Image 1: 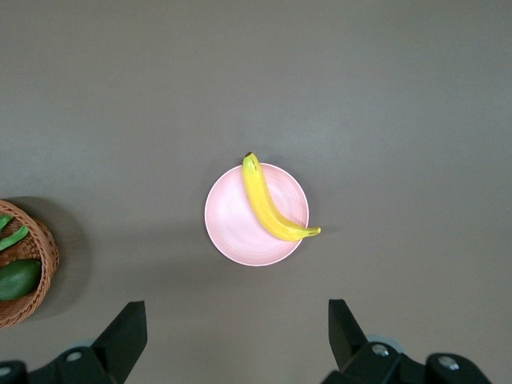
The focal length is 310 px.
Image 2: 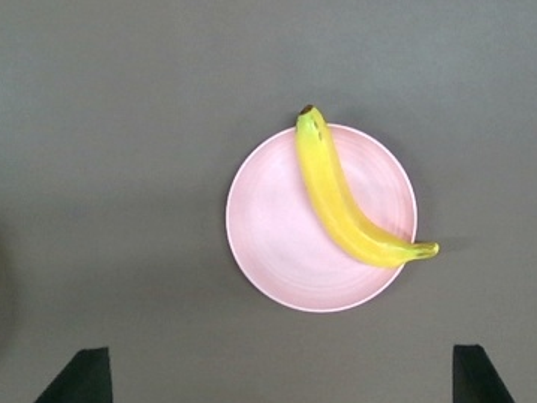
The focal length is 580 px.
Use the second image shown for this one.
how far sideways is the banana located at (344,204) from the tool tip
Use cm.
right by 3.9
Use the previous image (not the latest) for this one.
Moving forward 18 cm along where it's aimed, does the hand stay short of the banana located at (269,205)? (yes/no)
Yes
